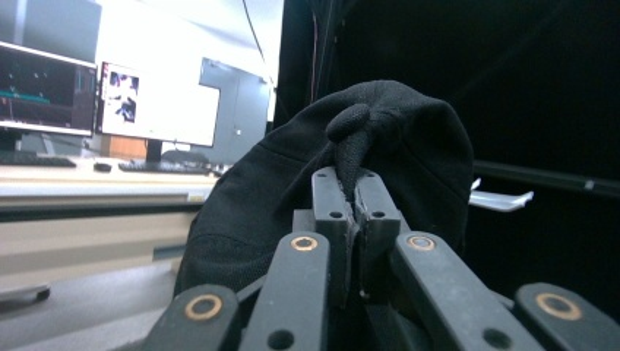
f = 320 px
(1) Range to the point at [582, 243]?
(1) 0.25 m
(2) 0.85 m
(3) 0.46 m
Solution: (2)
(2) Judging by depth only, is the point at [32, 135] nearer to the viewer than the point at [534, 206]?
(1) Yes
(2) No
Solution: (2)
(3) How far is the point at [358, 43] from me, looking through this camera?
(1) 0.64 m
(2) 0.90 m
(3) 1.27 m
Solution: (3)
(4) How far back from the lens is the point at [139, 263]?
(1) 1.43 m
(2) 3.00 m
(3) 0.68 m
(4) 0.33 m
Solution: (1)
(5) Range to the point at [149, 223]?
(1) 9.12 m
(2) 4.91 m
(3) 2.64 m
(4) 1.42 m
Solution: (4)
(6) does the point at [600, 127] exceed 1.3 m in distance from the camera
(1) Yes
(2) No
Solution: (2)
